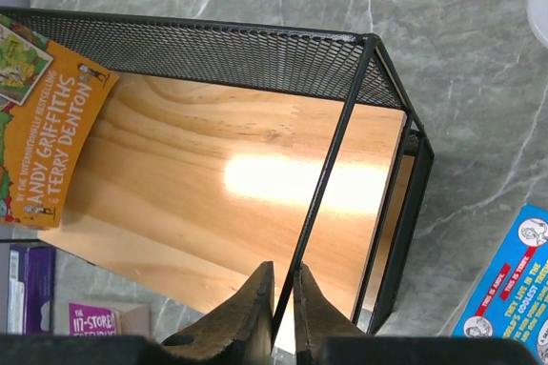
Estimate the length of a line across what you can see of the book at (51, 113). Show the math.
Real size ≈ 13.5 cm
Edges: (51, 41), (51, 226)
Size in the image = 226 - 41 = 185 px
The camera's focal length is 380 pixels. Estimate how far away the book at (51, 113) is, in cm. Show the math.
Distance from the camera = focal length × real size / size in the image = 380 × 13.5 / 185 = 27.7 cm
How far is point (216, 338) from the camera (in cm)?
7.6
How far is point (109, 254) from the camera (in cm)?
28.6
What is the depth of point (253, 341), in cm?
7.4
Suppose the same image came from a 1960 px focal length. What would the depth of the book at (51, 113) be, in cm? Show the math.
Distance from the camera = focal length × real size / size in the image = 1960 × 13.5 / 185 = 143.0 cm
